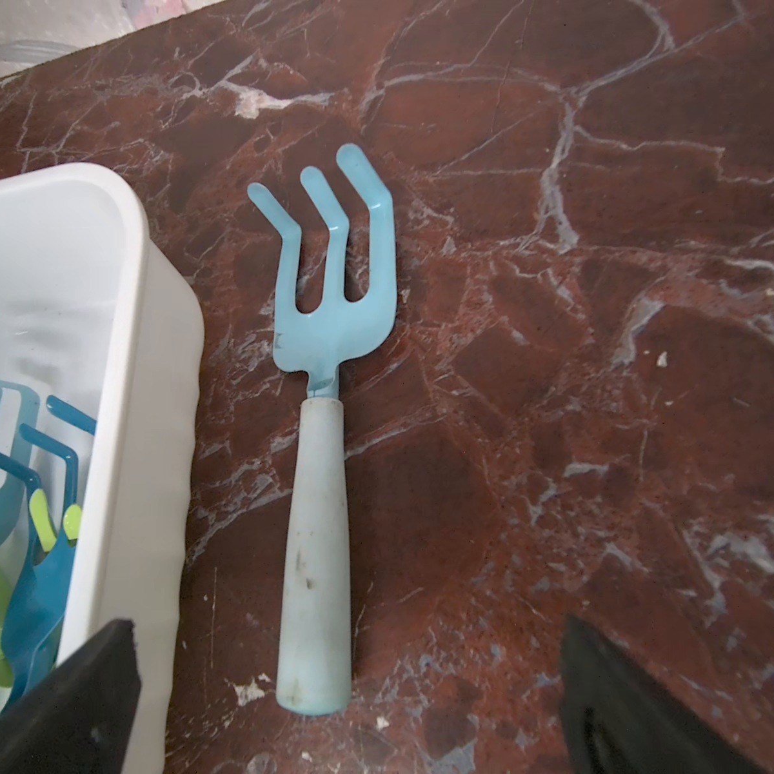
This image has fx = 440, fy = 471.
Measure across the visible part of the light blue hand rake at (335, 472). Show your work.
True size ≈ 20.1 cm
Edges: (318, 170), (349, 699)
Apparent size = sqrt((349 - 318)^2 + (699 - 170)^2) = 530 px
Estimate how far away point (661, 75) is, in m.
0.198
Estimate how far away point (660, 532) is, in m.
0.147
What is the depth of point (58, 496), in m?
0.215
